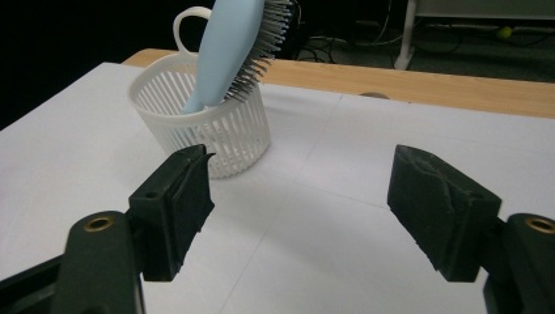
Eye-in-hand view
Q1. Distance of the spot at (x=245, y=34) from the lens? A rough figure will do.
A1. 175 mm.

Q2. Is the distance from the camera to the spot at (x=38, y=170) smaller than the distance from the camera to the spot at (x=517, y=223)?
A2. No.

Q3. which one is more distant the spot at (x=503, y=62) or the spot at (x=26, y=164)
A3. The spot at (x=503, y=62).

Q4. Tell me which of the spot at (x=313, y=295) and the spot at (x=76, y=161) sits nearer to the lens.
A4. The spot at (x=313, y=295).

